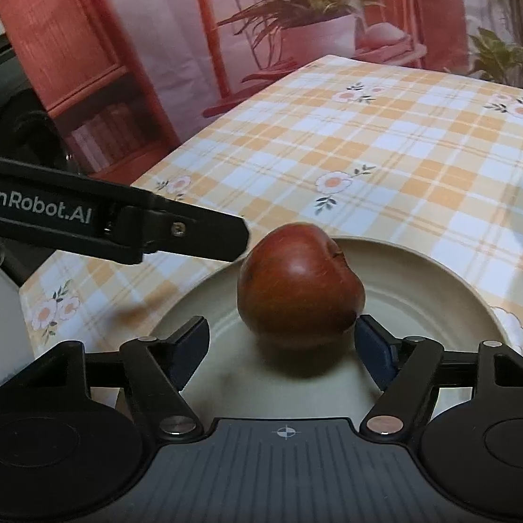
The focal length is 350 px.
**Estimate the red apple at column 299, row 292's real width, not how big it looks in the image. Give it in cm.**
The red apple at column 299, row 292: about 5.0 centimetres.

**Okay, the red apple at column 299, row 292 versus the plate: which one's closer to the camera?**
The red apple, I think.

